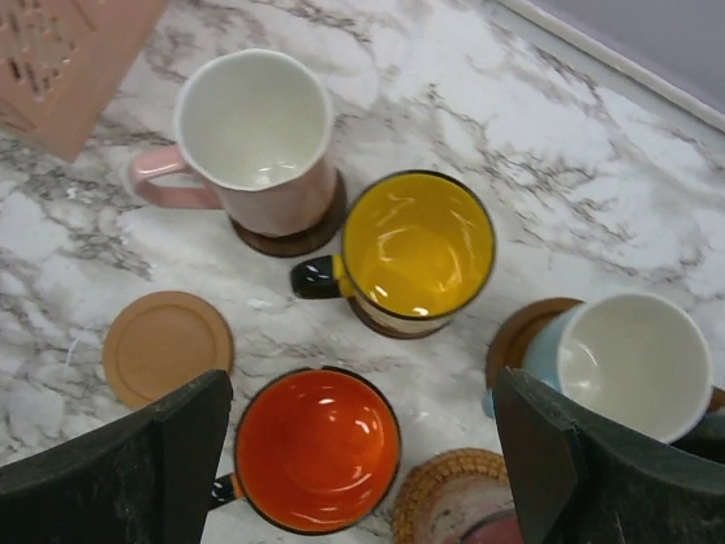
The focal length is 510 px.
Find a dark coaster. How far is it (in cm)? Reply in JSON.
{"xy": [306, 241], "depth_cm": 37.5}
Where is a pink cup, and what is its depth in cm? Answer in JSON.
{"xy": [254, 111], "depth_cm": 29.8}
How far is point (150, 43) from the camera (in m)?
0.403
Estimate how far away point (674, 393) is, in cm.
28.1
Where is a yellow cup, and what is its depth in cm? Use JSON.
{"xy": [415, 260], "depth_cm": 37.1}
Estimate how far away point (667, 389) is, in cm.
28.9
